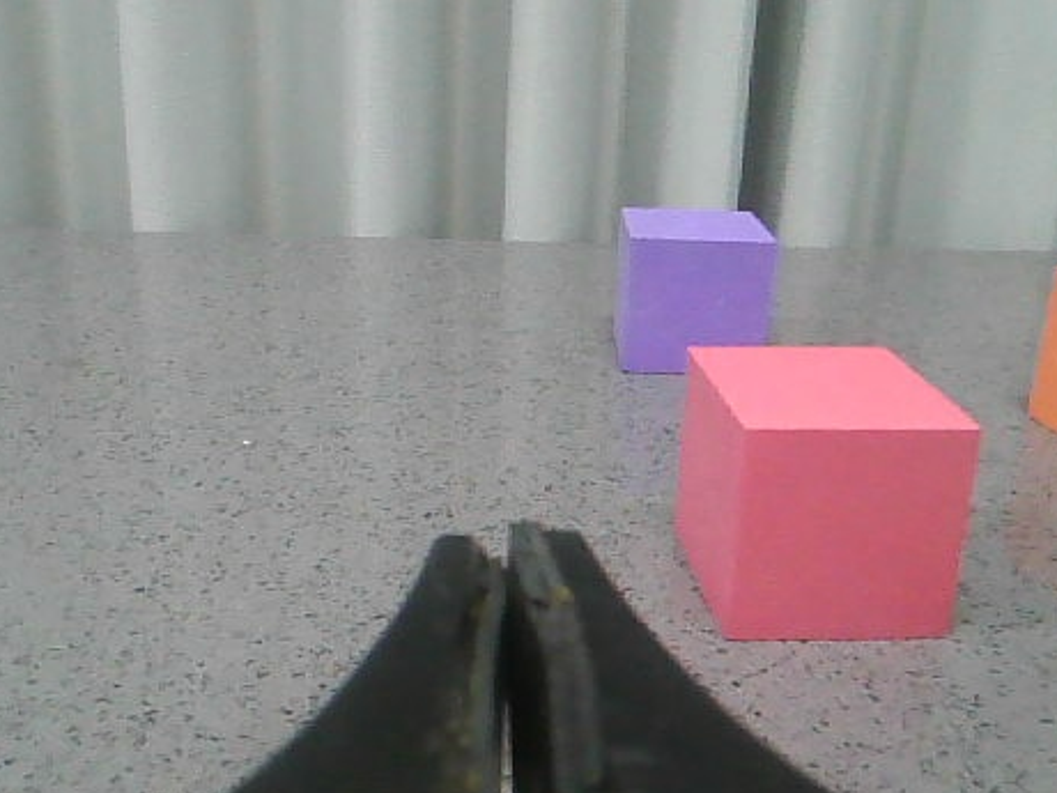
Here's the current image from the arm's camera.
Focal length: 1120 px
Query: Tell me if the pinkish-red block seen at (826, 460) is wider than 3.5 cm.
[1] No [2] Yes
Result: 2
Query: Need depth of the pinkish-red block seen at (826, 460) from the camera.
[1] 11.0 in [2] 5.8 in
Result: 1
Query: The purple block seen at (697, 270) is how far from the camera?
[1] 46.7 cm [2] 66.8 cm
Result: 1
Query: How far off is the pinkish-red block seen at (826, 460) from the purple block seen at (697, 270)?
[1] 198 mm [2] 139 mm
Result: 1
